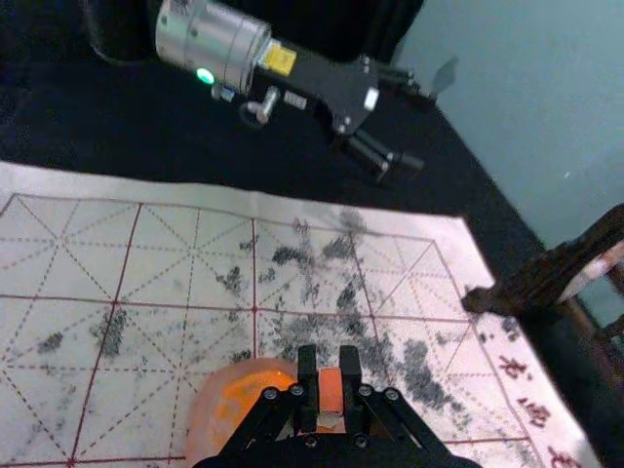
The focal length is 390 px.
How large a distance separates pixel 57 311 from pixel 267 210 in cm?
19.2

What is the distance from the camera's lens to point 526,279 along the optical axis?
326 mm

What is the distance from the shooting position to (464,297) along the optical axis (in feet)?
1.178

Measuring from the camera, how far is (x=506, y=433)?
27.5cm

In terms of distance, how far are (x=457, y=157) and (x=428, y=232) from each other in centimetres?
20.6

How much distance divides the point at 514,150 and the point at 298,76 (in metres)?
0.369

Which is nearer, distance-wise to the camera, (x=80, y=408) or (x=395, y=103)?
(x=80, y=408)

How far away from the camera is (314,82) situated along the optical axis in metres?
0.293

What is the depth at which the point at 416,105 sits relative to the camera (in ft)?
1.080

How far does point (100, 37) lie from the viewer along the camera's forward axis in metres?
0.293

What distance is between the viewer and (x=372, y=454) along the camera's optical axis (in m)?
0.102

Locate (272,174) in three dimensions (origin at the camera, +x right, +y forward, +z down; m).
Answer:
(-0.040, 0.418, -0.065)

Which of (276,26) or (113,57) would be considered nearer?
(113,57)

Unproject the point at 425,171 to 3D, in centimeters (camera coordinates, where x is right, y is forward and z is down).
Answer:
(15.5, 51.3, -8.4)

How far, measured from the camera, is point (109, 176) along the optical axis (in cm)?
35.0

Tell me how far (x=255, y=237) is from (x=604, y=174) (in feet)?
1.224

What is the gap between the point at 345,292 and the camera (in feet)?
1.083

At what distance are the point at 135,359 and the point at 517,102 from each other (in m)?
0.554

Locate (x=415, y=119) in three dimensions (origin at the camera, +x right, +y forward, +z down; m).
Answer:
(0.173, 0.625, -0.187)

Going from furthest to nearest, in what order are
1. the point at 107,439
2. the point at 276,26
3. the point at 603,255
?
the point at 276,26 > the point at 603,255 > the point at 107,439

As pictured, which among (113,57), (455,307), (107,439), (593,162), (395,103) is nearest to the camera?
(107,439)

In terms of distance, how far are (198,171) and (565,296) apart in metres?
0.346

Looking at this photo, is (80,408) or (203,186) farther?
(203,186)
